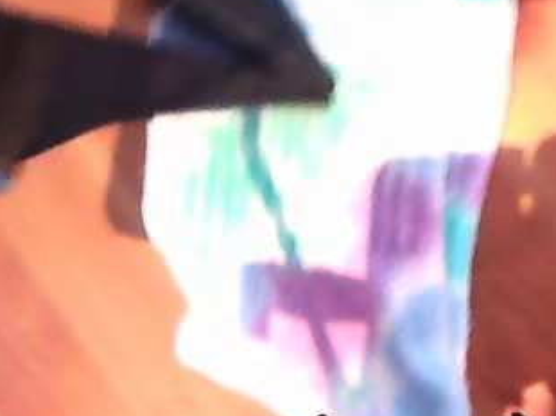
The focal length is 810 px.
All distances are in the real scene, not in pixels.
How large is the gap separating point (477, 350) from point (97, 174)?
122mm

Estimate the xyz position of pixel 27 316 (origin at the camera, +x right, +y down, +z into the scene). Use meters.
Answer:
(-0.076, 0.034, 0.266)

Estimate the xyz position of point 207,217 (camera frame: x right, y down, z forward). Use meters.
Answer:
(-0.018, 0.003, 0.215)

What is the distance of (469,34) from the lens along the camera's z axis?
0.18 m

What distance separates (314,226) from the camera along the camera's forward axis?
0.648ft

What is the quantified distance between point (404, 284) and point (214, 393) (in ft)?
0.25

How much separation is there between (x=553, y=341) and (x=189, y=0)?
10.6cm

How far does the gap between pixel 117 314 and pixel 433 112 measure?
4.57 inches

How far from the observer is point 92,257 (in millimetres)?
250

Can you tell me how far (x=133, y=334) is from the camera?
24.3 cm

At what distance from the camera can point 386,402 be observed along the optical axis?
17.2 cm

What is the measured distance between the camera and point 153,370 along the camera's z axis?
240 millimetres

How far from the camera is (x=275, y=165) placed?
203 mm

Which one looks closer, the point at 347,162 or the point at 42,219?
the point at 347,162

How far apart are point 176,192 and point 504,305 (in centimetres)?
9.0

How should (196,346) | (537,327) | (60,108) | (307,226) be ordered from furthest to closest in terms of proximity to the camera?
1. (196,346)
2. (307,226)
3. (537,327)
4. (60,108)

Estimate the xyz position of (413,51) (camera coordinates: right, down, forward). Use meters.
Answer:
(0.030, -0.035, 0.183)

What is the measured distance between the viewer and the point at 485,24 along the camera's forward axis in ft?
0.58

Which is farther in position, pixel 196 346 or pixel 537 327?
pixel 196 346

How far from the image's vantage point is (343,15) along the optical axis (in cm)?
18.9

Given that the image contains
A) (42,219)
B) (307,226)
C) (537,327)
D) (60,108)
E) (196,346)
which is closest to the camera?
(60,108)

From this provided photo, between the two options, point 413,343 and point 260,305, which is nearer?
point 413,343
